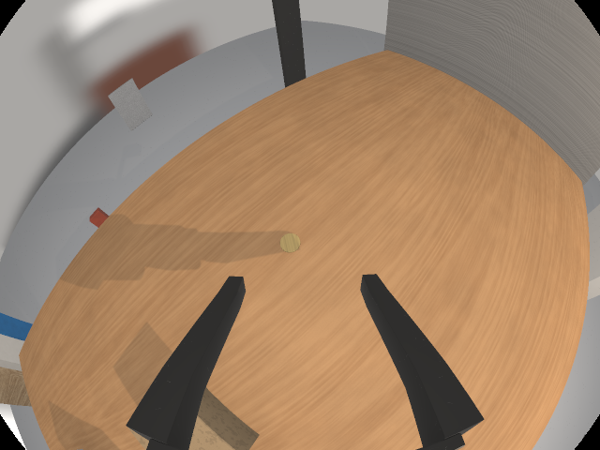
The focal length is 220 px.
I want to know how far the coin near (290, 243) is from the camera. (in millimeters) About 203mm
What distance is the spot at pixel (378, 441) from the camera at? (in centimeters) About 11.2cm
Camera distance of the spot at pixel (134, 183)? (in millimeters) About 1421mm
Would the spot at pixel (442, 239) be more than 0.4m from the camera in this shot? No
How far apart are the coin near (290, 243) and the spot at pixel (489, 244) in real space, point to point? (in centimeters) About 22.2cm
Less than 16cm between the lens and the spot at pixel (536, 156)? No
